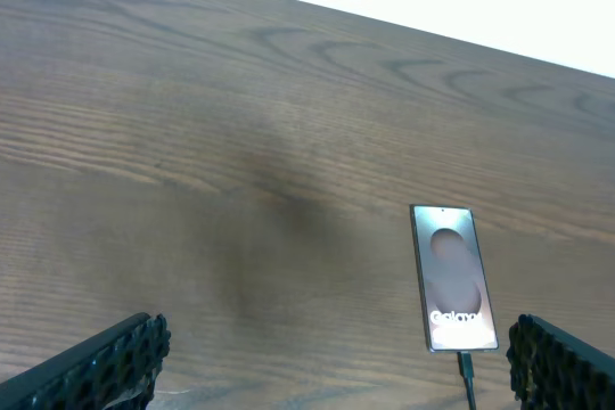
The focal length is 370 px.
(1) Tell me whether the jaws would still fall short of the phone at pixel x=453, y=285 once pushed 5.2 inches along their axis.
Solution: yes
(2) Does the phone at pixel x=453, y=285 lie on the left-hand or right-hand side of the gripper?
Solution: right
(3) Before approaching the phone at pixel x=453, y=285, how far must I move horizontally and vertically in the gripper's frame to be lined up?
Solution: 4.9 inches right, 7.1 inches down
